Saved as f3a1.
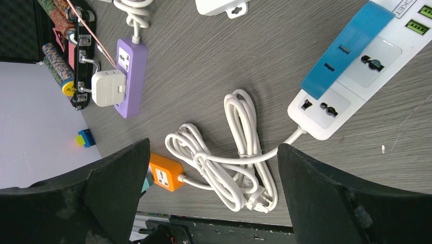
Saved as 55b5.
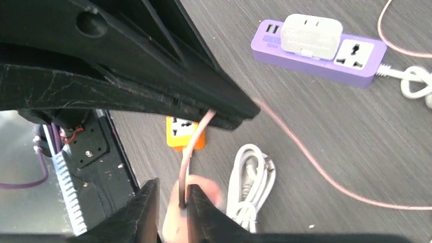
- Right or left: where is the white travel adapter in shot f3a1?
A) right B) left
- B
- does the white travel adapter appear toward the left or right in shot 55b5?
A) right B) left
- A
